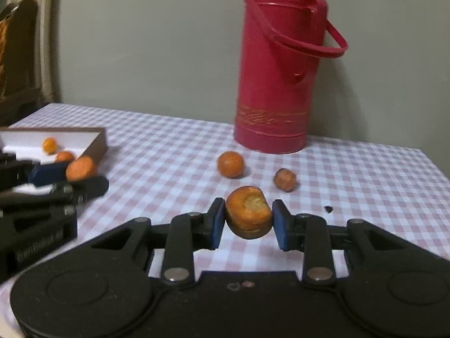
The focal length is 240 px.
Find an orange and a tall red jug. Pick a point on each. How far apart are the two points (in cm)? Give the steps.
Orange: at (230, 163), depth ≈ 35.6 cm
Tall red jug: at (286, 23), depth ≈ 36.0 cm
Difference in the image plane ≈ 24.3 cm
Depth difference = 36.0 - 35.6 = 0.4 cm
Straight-line distance = √(difference in the image plane² + depth difference²) = √(24.3² + 0.4²) = 24.3 cm
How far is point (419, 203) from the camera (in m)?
0.33
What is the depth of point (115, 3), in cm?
53.3
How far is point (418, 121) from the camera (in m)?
0.52
